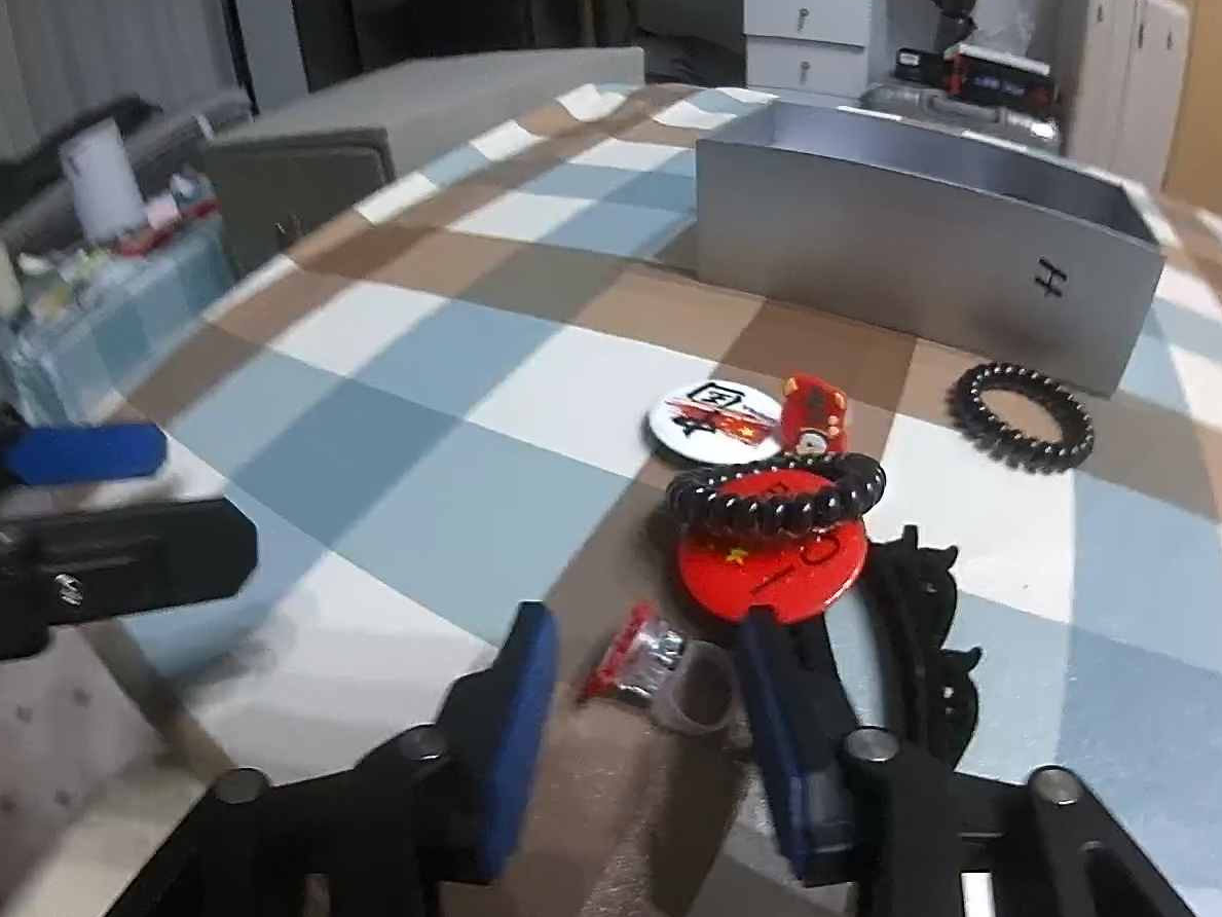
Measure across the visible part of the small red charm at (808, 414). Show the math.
Actual size: about 1.9 cm
Edge pixels: (781, 412), (847, 417)
Apparent size = sqrt((847 - 781)^2 + (417 - 412)^2) = 66 px
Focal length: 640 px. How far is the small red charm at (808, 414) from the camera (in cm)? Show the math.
Distance from the camera = focal length * actual size / apparent size = 640 * 1.9 / 66 = 18.4 cm
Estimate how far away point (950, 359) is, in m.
0.219
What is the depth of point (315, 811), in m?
0.066
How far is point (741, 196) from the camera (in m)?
0.229
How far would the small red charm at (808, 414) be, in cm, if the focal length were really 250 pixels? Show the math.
Distance from the camera = focal length * actual size / apparent size = 250 * 1.9 / 66 = 7.2 cm
